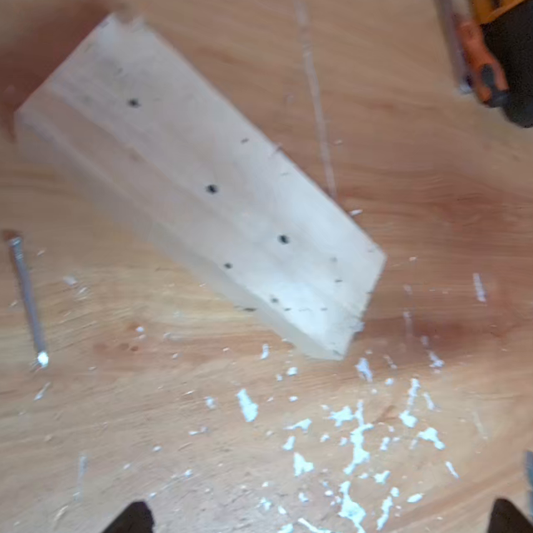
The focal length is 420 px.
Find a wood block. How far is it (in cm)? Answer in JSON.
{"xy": [127, 118], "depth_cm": 20.5}
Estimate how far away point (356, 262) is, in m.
0.276
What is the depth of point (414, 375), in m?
0.352
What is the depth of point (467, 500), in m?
0.371
